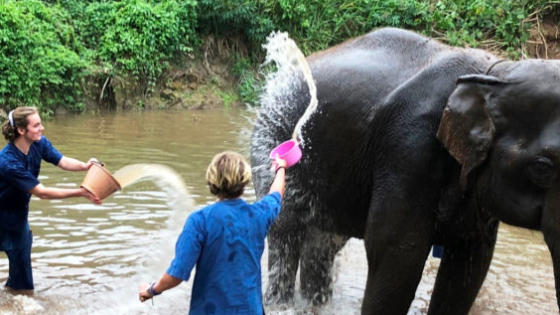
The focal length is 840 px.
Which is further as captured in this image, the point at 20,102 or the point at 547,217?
the point at 20,102

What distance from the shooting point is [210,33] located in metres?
18.9

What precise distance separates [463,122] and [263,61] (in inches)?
569

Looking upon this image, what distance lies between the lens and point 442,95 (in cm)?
499

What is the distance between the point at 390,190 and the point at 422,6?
49.7ft

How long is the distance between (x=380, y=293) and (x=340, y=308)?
1470mm

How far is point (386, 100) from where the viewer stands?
5199 millimetres

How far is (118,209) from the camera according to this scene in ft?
30.1

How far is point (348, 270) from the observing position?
770cm

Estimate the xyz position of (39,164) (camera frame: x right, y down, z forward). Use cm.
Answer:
(-172, 5, 606)

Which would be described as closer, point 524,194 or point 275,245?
point 524,194

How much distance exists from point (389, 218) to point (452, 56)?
1.07 meters

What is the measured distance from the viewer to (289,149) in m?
4.05

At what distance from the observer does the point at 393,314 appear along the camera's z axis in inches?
201

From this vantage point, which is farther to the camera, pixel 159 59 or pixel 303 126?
pixel 159 59

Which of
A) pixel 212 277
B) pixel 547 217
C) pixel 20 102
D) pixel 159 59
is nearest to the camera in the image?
pixel 212 277

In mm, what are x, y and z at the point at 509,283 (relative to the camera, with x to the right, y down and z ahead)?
(1970, 1080, 7142)

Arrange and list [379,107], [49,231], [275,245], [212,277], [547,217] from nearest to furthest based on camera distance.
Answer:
1. [212,277]
2. [547,217]
3. [379,107]
4. [275,245]
5. [49,231]

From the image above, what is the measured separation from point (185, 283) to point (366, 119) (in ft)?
7.63

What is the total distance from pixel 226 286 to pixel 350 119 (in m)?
2.10

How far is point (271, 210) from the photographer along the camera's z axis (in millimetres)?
3805

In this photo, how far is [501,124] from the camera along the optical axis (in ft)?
15.0

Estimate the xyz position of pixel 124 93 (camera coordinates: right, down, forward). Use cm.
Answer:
(-313, -127, 1715)
